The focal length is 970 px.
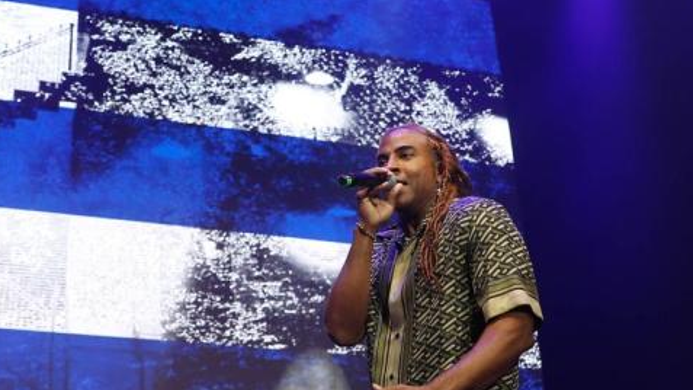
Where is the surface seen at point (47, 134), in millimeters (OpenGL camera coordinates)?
(-1929, 396, -6125)

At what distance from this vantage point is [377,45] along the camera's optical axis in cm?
745

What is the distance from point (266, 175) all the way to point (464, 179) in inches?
165

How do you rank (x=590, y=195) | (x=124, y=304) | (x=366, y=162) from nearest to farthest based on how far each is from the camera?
1. (x=124, y=304)
2. (x=366, y=162)
3. (x=590, y=195)

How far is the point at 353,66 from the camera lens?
7.27 metres

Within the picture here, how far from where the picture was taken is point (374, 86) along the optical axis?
7231 millimetres

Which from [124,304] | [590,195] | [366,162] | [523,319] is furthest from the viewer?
[590,195]

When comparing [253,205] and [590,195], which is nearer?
[253,205]

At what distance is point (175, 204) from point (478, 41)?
294 centimetres

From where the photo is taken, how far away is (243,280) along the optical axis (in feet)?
20.4

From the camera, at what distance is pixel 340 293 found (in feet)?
7.43

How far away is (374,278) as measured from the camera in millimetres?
2379

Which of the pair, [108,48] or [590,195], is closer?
[108,48]

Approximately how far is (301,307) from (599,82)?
12.5 ft

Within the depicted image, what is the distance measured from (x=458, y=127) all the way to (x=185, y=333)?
268 centimetres

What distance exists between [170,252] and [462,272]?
421cm

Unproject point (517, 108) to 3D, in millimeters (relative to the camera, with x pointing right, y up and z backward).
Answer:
(1437, 723, -8634)

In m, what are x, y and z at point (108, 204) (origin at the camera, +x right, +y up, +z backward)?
(-1.52, -0.06, -6.10)

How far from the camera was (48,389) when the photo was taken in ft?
18.2

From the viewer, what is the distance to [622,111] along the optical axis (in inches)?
341

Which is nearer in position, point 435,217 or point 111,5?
point 435,217

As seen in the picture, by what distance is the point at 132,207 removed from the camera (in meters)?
6.15

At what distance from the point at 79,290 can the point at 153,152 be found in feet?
3.67
